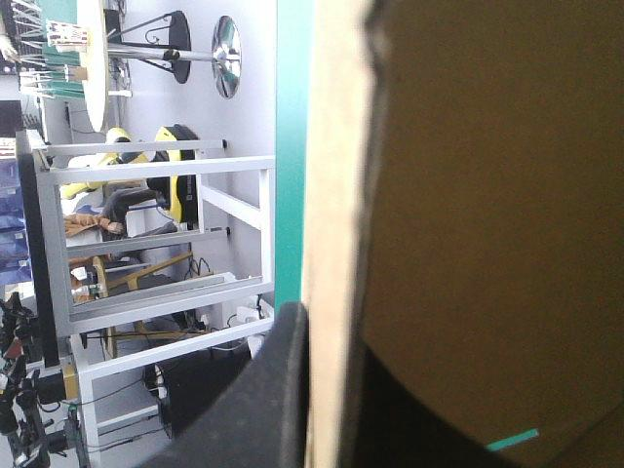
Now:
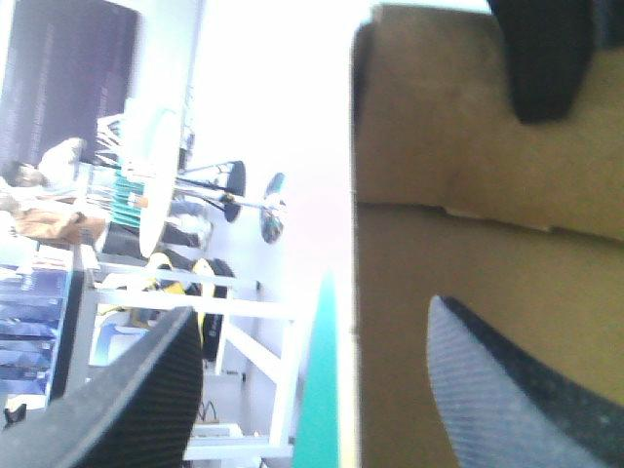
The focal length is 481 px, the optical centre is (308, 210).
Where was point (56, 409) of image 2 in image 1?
on the gripper
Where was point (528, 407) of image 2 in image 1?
on the gripper
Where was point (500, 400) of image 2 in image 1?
on the gripper
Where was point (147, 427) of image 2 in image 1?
on the gripper
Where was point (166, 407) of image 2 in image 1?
on the gripper
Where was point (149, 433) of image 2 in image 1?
on the gripper
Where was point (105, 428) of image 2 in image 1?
on the gripper
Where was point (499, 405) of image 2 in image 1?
on the gripper
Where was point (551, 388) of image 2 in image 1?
on the gripper
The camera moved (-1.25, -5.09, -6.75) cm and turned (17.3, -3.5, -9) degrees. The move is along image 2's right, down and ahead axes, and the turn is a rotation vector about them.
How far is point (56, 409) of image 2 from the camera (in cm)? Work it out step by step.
Match in image 1: it moves with the camera, so can't triangulate
Estimated depth: about 7.5 cm
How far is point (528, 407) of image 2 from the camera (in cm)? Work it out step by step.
Match in image 1: it moves with the camera, so can't triangulate
Estimated depth: about 7.2 cm
